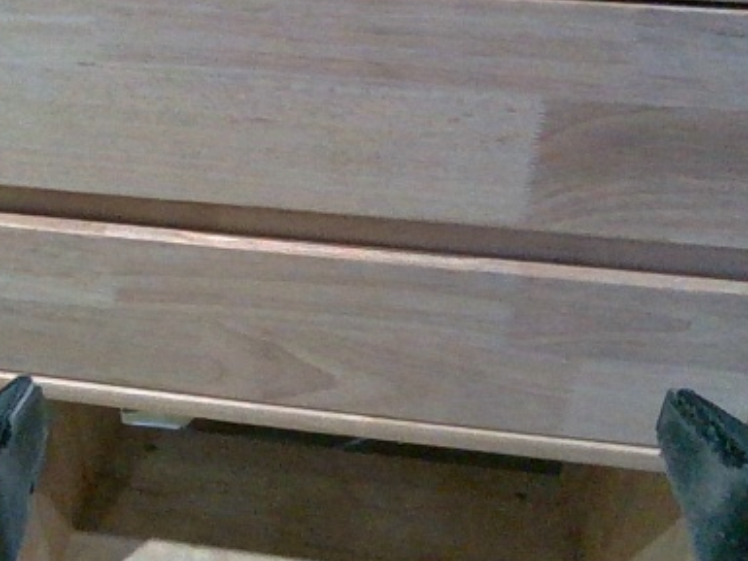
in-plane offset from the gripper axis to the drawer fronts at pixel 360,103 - right 3.4 centimetres, then down 7.1 centimetres
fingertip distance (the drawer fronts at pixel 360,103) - 33.0 centimetres
